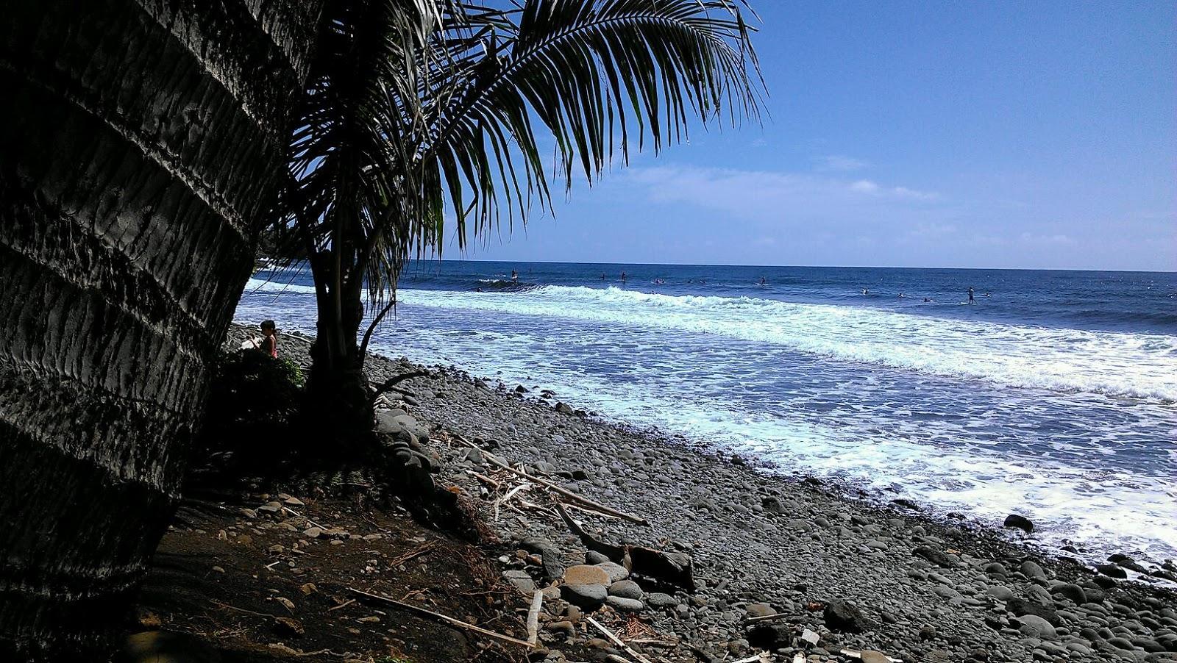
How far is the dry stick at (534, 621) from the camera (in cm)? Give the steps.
Opposite edges: (537, 589), (529, 644)
True size ≈ 26.5 cm
Size in the image = √((537 − 529)² + (644 − 589)²) = 56 px
Focal length ≈ 710 px
Distance = focal length × true size / size in the image = 710 × 26.5 / 56 = 336.0 cm
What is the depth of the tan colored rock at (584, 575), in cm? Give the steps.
Opposite edges: (563, 576), (610, 577)
True size ≈ 27.4 cm
Size in the image = √((610 − 563)² + (577 − 576)²) = 47 px
Distance = focal length × true size / size in the image = 710 × 27.4 / 47 = 413.9 cm
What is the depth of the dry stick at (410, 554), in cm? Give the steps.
Opposite edges: (389, 564), (436, 544)
True size ≈ 25.6 cm
Size in the image = √((436 − 389)² + (564 − 544)²) = 51 px
Distance = focal length × true size / size in the image = 710 × 25.6 / 51 = 356.4 cm
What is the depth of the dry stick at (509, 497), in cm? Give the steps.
Opposite edges: (494, 518), (532, 482)
True size ≈ 40.0 cm
Size in the image = √((532 − 494)² + (518 − 482)²) = 52 px
Distance = focal length × true size / size in the image = 710 × 40.0 / 52 = 546.2 cm
